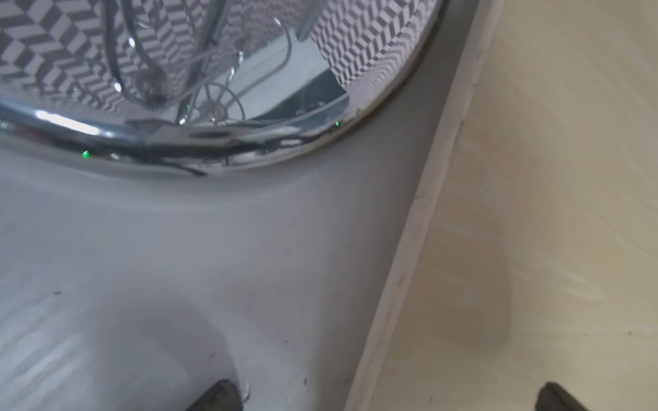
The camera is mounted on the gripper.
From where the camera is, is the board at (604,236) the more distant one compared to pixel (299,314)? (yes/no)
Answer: Yes.
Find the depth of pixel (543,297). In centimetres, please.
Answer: 12.1cm.
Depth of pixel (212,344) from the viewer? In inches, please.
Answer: 3.7in.
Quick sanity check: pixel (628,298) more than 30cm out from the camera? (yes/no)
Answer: No.
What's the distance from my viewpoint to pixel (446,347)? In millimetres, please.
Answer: 107mm.
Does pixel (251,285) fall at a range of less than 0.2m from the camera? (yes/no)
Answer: Yes.
